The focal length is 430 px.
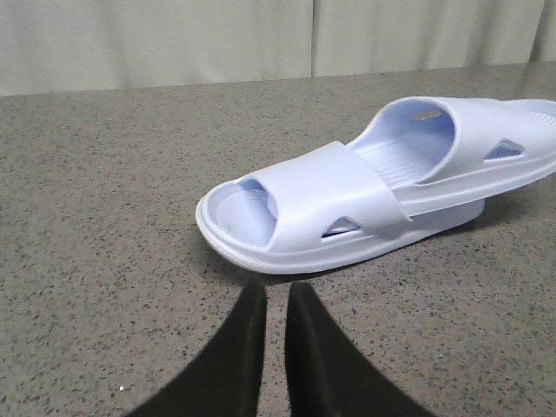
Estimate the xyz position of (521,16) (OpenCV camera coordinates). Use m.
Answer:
(0.373, -0.268, 0.664)

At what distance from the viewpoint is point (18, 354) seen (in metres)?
0.23

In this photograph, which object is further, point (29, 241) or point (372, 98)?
point (372, 98)

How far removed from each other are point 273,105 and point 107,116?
0.619ft

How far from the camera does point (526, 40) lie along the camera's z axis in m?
0.69

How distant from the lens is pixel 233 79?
22.62 inches

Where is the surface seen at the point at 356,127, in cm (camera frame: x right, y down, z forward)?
(8.8, -7.2, 48.5)

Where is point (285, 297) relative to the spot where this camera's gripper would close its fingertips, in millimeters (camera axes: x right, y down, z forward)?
(5, 35, 158)

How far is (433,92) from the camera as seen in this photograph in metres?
0.58

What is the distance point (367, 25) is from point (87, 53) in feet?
1.19

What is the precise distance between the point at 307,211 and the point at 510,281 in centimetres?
15.2

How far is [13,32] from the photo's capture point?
0.47 metres

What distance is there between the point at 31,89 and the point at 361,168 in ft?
1.37

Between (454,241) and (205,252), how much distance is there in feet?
0.62

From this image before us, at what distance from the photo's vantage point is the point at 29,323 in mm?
249

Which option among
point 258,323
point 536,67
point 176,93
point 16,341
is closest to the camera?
point 258,323

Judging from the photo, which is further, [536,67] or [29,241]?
[536,67]

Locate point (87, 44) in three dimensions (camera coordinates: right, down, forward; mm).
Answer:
(-221, -169, 499)

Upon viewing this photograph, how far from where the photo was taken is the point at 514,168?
0.994 feet

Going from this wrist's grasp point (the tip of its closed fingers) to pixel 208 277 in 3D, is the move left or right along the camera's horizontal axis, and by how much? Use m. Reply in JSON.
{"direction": "left", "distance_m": 0.046}

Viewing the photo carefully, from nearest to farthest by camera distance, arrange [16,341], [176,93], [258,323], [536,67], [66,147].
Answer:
1. [258,323]
2. [16,341]
3. [66,147]
4. [176,93]
5. [536,67]

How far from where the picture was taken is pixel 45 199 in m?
0.34

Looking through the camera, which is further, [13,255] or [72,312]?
[13,255]

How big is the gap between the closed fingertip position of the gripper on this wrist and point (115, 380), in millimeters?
151

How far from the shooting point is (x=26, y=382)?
0.22 m

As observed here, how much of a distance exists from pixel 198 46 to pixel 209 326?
39.1 cm

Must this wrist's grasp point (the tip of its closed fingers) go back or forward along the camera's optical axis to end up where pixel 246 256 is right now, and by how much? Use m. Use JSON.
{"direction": "forward", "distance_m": 0.141}
